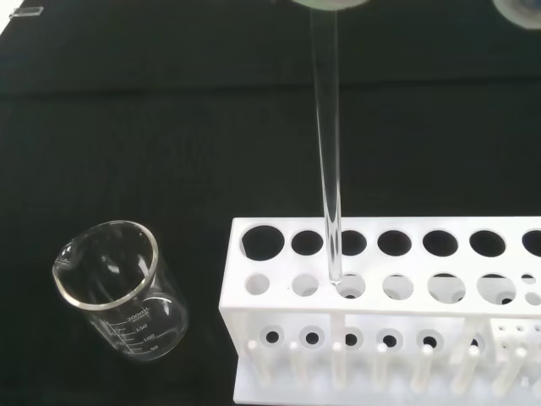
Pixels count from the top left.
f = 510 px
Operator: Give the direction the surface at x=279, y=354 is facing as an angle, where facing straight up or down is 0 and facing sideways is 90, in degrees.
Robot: 4 deg
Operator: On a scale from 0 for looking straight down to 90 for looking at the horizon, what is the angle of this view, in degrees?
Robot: 39 deg
